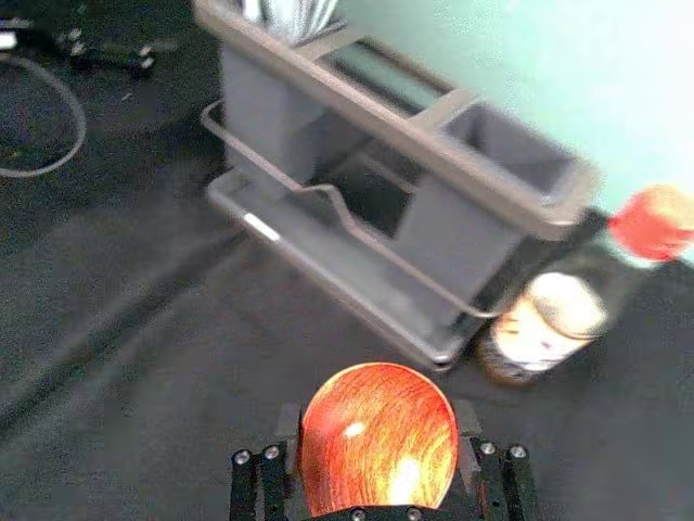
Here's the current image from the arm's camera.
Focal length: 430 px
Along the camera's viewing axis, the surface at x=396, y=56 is 0.25 metres out.
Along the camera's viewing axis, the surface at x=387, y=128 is 0.21 metres out.
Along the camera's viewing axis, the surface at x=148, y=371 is 0.27 metres out.
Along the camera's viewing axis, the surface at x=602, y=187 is 0.75 metres out.
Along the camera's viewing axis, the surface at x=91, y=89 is 0.41 metres out.
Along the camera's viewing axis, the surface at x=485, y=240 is 0.22 metres out.
